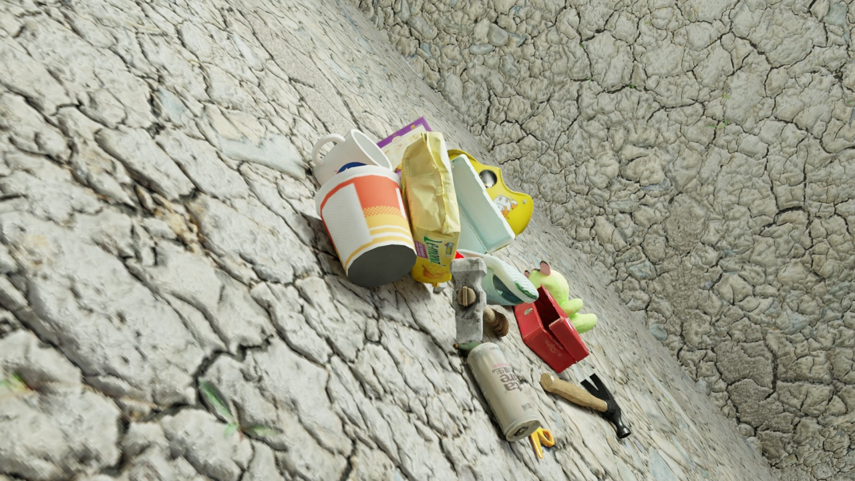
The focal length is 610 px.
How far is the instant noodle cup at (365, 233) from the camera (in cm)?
82.4
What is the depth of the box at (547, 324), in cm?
129.4
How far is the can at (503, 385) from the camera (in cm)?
87.1
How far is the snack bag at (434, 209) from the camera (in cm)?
92.5
